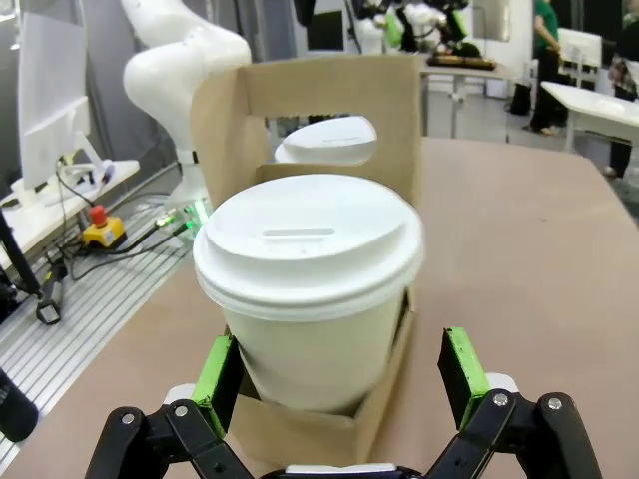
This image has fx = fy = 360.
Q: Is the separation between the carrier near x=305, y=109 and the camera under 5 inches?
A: No.
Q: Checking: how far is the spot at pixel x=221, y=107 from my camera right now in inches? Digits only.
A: 6.4
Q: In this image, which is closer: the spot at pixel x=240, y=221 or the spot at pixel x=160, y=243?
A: spot at pixel x=240, y=221
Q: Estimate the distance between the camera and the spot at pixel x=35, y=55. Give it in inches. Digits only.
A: 20.0
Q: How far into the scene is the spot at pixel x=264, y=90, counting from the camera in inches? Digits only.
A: 6.8
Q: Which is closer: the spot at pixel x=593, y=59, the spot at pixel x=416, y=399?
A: spot at pixel x=416, y=399
